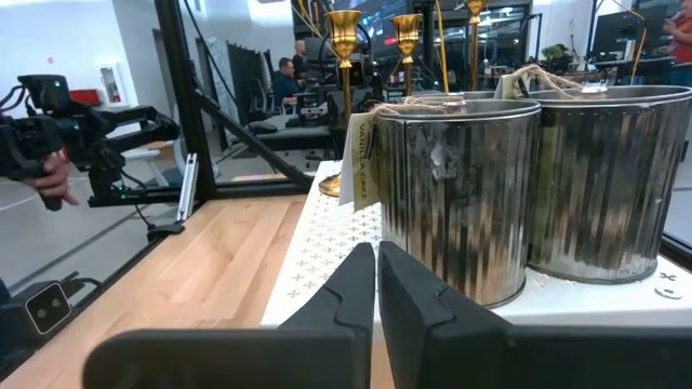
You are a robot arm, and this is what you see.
The spot at (x=252, y=192) is less than 0.5 meters from camera, true?
(1) Yes
(2) No
(2) No
How far is the spot at (x=190, y=49) from me, looking through this camera?
(1) 0.705 meters
(2) 2.328 meters
(3) 1.281 meters
(4) 4.231 meters
(1) 0.705 meters
Give the depth of the spot at (x=111, y=168) relative to the camera.
(1) 0.142 meters
(2) 0.772 meters
(3) 0.250 meters
(4) 0.439 meters
(2) 0.772 meters
Depth of the spot at (x=264, y=303) from the viewer?
(1) 0.413 meters
(2) 0.725 meters
(1) 0.413 meters
Am I right that the spot at (x=180, y=239) is closer to the camera than the spot at (x=573, y=302), or not?
(1) Yes
(2) No
(2) No
How far is the spot at (x=131, y=205) from me, looking through this camera?
(1) 0.460 meters
(2) 0.801 meters
(2) 0.801 meters
Not the pixel distance, the real one: how far is the spot at (x=573, y=302) from the spot at (x=252, y=192)?
(1) 0.697 meters
(2) 0.292 meters
(3) 0.189 meters
(4) 0.451 meters
(1) 0.697 meters
how far is it the spot at (x=131, y=205) to the spot at (x=111, y=168)
(1) 0.046 meters
(2) 0.093 meters
(3) 0.381 meters
(4) 0.189 meters
(2) 0.093 meters
